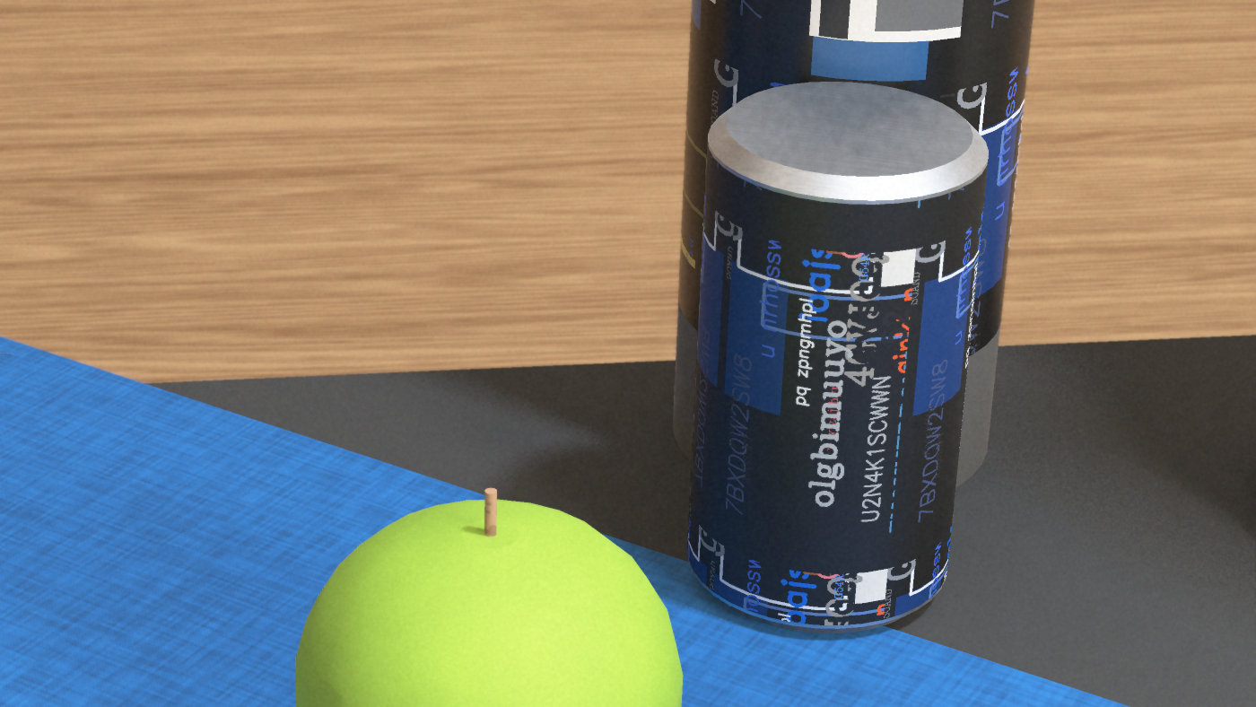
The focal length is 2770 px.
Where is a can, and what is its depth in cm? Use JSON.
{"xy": [832, 352], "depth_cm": 64.1}
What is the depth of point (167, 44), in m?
3.064
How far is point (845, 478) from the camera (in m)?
0.656
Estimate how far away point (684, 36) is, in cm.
313.9
